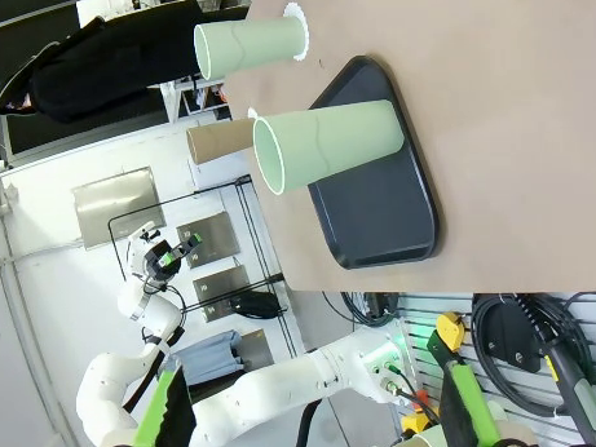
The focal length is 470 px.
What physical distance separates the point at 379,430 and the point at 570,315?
3.548m

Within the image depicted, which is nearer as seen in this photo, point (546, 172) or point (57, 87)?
point (546, 172)

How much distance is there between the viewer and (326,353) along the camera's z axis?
101.2 centimetres

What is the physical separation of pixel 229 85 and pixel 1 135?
3.701m

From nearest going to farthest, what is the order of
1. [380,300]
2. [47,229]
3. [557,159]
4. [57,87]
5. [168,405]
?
1. [168,405]
2. [557,159]
3. [380,300]
4. [57,87]
5. [47,229]

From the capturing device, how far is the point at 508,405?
2.306 ft

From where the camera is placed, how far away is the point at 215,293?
410.4 cm

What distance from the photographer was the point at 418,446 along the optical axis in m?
0.676

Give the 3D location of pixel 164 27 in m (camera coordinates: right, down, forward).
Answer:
(-0.683, -1.009, 2.215)

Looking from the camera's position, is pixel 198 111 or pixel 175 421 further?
pixel 198 111

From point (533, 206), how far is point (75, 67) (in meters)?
2.316

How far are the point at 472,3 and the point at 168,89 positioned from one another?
132.56 inches

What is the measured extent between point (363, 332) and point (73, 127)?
3.934 m

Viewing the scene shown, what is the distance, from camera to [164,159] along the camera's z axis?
422.1 centimetres

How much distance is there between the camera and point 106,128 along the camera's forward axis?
13.598 ft

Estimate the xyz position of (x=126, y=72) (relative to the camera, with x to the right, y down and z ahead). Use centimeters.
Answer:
(-87.9, -77.7, 222.4)

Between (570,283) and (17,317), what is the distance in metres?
3.999

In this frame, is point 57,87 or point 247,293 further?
point 247,293

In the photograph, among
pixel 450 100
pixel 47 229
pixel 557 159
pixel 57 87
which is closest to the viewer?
pixel 557 159

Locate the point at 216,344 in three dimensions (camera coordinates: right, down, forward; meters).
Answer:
(-0.700, 1.028, 3.897)

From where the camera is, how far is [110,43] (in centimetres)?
213.9

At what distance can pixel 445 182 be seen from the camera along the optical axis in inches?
19.32

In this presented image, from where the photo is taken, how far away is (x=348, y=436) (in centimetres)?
443.3
